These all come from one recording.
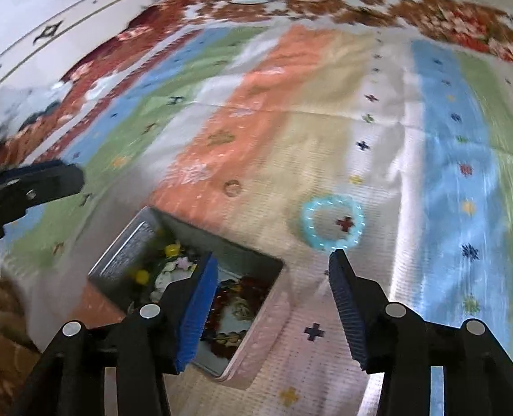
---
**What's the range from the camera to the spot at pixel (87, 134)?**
47.0 centimetres

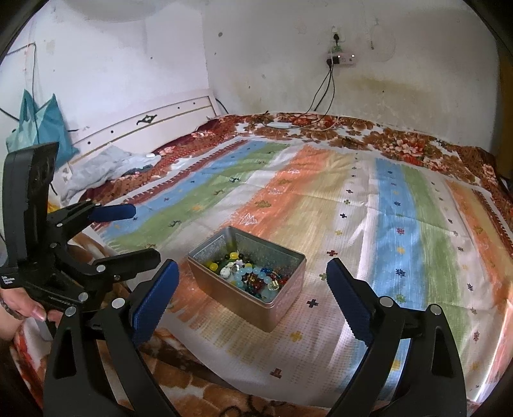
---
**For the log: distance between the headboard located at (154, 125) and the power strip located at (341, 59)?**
115.3 centimetres

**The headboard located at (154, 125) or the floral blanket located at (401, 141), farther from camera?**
the headboard

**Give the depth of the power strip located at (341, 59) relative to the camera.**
77.2 centimetres

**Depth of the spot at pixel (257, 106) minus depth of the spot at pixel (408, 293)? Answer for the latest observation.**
101.7 centimetres

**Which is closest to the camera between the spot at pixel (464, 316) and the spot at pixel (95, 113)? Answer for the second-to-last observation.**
the spot at pixel (464, 316)

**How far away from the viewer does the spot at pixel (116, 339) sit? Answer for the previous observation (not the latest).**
6.9 centimetres

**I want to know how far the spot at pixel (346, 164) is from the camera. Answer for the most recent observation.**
64.6 centimetres

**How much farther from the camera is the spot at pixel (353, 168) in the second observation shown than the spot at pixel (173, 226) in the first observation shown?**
37.0 centimetres

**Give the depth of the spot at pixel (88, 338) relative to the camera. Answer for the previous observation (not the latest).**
6.7 centimetres

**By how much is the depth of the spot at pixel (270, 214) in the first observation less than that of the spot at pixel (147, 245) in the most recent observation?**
8.2 centimetres

